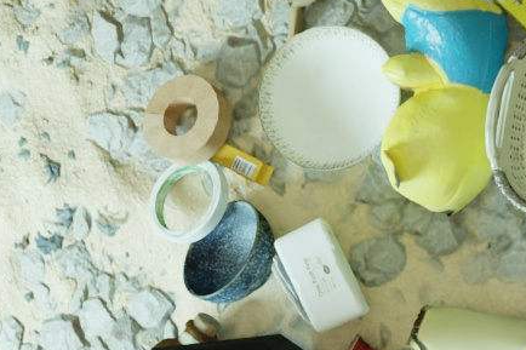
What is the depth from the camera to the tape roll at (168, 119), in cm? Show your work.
Edge pixels: (186, 74), (186, 164)
True span across the line of sight: about 9.7 cm
Span in pixels = 164 - 74 = 90 px
Focal length: about 1110 px
Distance from the camera = focal length * true span / span in pixels = 1110 * 9.7 / 90 = 119.6 cm
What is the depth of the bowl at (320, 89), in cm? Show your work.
Edge pixels: (327, 25), (327, 171)
True span across the line of sight: about 14.8 cm
Span in pixels = 171 - 25 = 146 px
Distance from the camera = focal length * true span / span in pixels = 1110 * 14.8 / 146 = 112.5 cm
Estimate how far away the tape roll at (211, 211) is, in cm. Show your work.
Edge pixels: (187, 164), (187, 245)
True span across the line of sight: about 8.6 cm
Span in pixels = 245 - 164 = 81 px
Distance from the camera = focal length * true span / span in pixels = 1110 * 8.6 / 81 = 117.9 cm
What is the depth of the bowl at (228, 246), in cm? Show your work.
Edge pixels: (265, 217), (193, 295)
True span across the line of sight: about 11.1 cm
Span in pixels = sqrt((265 - 193)^2 + (295 - 217)^2) = 106 px
Distance from the camera = focal length * true span / span in pixels = 1110 * 11.1 / 106 = 116.2 cm
